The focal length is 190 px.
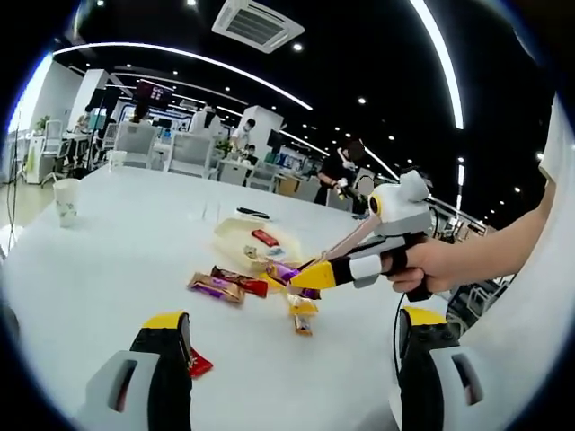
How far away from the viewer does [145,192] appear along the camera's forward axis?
0.480 meters

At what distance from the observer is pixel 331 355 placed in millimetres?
212

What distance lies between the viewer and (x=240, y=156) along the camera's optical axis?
3652 millimetres

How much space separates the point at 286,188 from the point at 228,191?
3.901 metres

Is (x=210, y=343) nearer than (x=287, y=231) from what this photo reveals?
Yes

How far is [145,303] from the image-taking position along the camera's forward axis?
172mm

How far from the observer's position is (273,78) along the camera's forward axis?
308.3cm

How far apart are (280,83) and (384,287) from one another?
424.4 centimetres

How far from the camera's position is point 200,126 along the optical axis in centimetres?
184.4

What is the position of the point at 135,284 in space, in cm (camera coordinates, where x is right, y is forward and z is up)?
(-21.9, 18.9, -8.4)

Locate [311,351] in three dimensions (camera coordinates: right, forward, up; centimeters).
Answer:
(2.6, 21.1, -17.0)

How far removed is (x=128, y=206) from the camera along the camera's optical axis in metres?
0.355

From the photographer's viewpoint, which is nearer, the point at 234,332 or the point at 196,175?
the point at 234,332

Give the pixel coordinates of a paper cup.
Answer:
(66, 199)

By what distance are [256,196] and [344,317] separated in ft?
2.660

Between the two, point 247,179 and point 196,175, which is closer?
point 196,175

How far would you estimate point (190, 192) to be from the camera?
657 mm

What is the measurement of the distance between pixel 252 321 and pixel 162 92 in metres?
2.912

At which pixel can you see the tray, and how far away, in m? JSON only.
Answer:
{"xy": [235, 235], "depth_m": 0.452}
